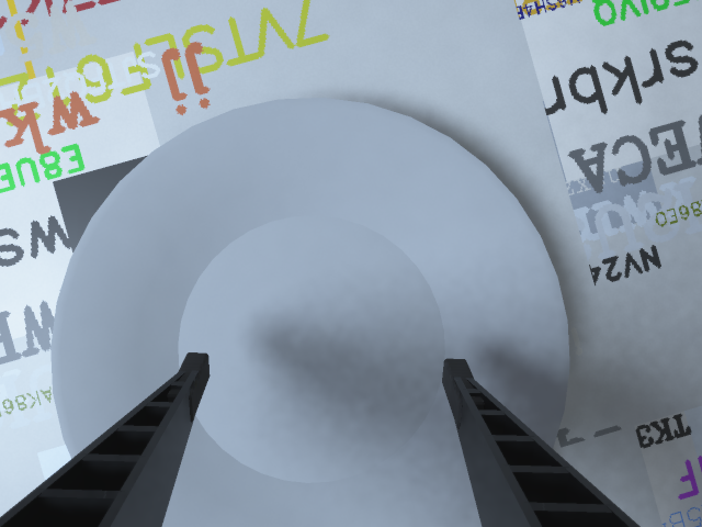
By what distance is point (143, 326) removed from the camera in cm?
19.5

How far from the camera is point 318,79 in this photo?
8.26 inches

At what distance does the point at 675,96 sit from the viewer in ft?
0.725

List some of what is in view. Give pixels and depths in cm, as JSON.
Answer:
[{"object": "plate", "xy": [312, 314], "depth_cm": 20.5}]

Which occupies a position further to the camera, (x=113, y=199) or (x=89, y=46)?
(x=89, y=46)

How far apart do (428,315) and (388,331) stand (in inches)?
0.59

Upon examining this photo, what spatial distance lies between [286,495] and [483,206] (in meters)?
0.120

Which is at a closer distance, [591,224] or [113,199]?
[113,199]

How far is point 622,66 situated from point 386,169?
0.324 feet

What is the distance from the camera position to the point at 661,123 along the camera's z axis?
0.723 ft

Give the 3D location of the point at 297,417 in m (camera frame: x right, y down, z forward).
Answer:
(-0.019, 0.054, 0.205)

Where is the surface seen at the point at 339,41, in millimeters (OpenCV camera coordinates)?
(-4, -80, 211)

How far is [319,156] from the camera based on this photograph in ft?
0.643

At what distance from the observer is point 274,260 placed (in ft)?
0.670

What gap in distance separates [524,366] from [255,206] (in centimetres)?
10.6

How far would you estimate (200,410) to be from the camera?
20.2 cm

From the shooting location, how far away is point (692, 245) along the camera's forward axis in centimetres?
22.1
